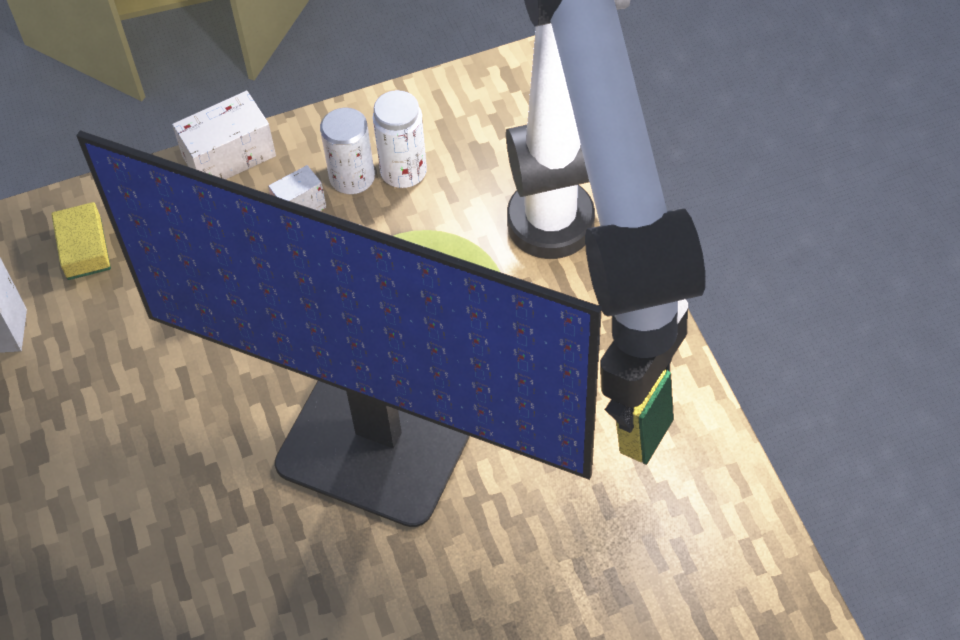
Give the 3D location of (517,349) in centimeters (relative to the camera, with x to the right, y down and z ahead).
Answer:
(4.0, 3.1, 167.5)

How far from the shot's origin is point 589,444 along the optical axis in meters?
1.786

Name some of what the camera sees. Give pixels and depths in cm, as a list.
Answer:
- box [300, 189]: 220.8 cm

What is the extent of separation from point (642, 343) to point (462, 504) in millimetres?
427

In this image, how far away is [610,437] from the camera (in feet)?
6.732

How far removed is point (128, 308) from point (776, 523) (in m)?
0.922

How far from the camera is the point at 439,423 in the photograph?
6.242ft

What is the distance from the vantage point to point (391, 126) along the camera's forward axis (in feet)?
7.082

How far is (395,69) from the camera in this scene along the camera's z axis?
3.422 m

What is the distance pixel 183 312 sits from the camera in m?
1.942

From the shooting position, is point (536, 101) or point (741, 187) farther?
point (741, 187)

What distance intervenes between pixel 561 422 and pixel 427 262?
0.280 meters

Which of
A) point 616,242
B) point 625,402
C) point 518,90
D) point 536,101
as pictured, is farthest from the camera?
point 518,90

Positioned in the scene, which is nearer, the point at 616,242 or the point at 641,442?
the point at 616,242

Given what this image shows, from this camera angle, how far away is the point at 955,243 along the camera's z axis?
3132 millimetres

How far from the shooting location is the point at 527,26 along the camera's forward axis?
11.401 ft

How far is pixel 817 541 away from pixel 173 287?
1.394m

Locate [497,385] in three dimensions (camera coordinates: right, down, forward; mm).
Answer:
(19, 73, 1760)
